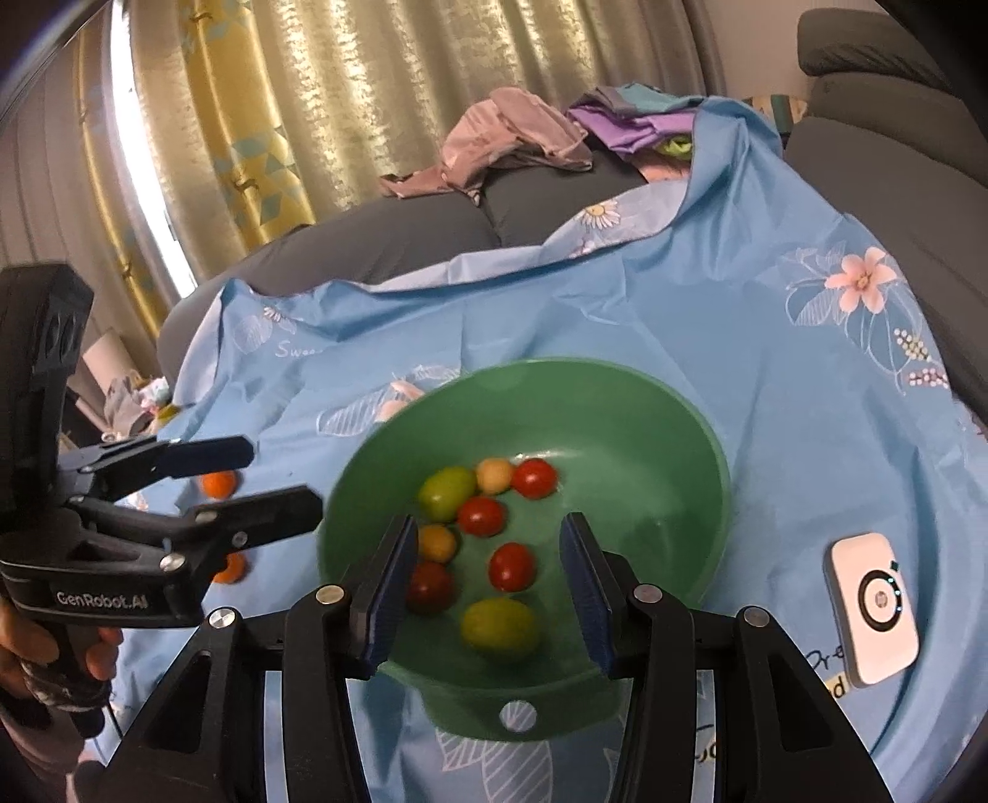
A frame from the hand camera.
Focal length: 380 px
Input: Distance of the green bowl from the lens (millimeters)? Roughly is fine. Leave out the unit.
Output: 213
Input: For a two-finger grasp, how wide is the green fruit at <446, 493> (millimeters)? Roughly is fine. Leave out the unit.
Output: 30
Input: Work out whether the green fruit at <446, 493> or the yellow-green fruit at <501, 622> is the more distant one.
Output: green fruit
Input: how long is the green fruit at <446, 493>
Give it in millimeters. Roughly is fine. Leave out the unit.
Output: 44
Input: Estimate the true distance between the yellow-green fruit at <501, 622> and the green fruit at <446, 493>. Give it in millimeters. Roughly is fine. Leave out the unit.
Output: 104
